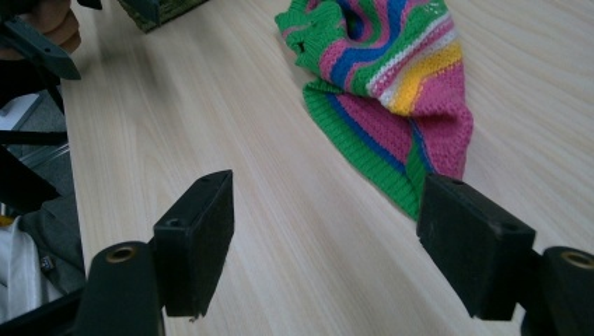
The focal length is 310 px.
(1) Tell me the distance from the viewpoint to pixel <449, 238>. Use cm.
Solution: approx. 8.3 cm
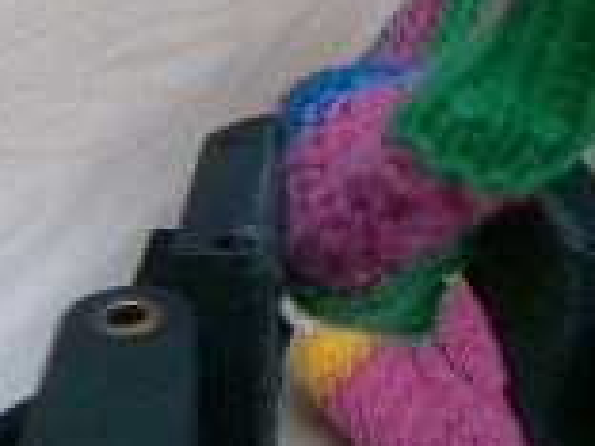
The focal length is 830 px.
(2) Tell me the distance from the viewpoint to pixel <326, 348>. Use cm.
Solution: approx. 19.7 cm
